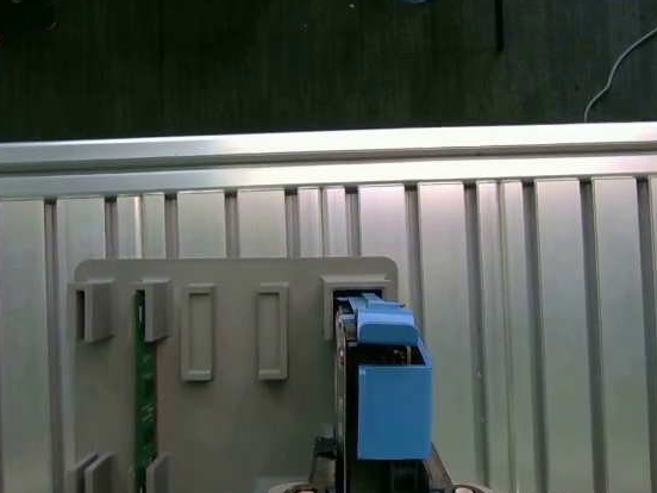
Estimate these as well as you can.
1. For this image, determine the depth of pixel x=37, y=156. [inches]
Depth: 12.3 inches.
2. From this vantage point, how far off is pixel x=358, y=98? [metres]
1.141 metres or so.
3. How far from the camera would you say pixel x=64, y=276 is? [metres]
About 0.309 metres.
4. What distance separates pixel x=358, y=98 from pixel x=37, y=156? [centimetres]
Straight line: 92.0 centimetres.
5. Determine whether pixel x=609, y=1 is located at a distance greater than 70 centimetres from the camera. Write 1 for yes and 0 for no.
1
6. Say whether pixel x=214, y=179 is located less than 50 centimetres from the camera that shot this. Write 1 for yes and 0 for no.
1
